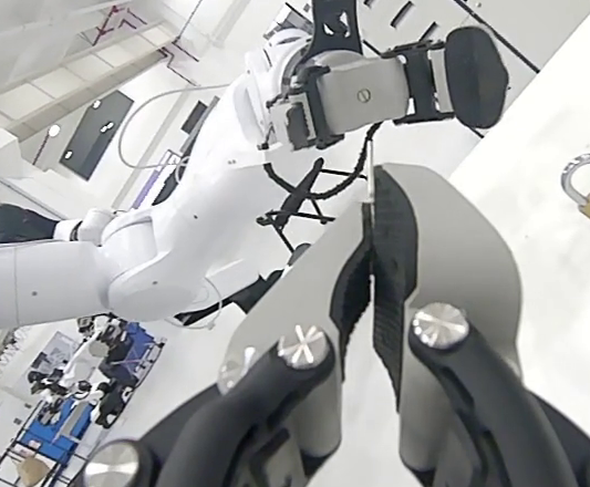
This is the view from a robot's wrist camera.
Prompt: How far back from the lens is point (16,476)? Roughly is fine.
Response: 5.0 meters

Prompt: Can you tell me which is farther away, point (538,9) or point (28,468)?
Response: Point (28,468)

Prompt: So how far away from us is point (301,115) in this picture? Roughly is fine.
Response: 0.3 meters

